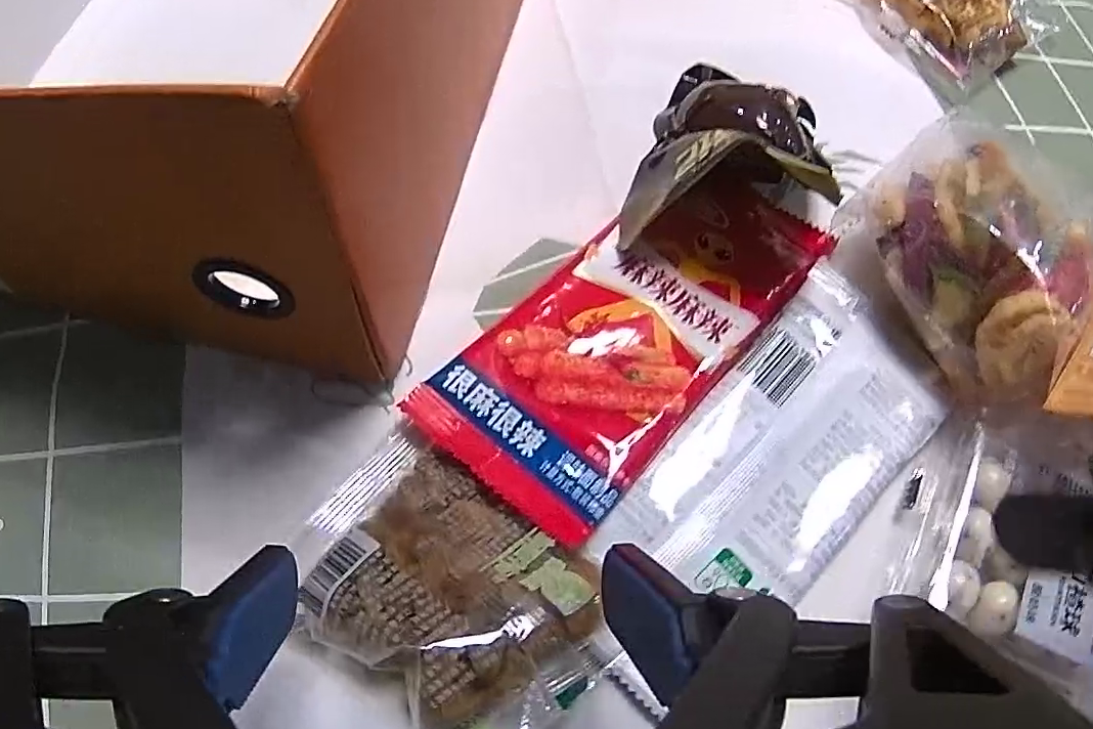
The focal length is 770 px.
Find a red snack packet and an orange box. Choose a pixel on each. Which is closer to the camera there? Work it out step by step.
Red snack packet: pixel (560, 403), depth ≈ 20.6 cm
Orange box: pixel (179, 43), depth ≈ 29.7 cm
Comparison: 20.6 < 29.7
Closer to the camera: red snack packet
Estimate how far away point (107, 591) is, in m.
0.21
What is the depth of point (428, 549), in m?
0.19
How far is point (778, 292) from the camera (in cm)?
21.7
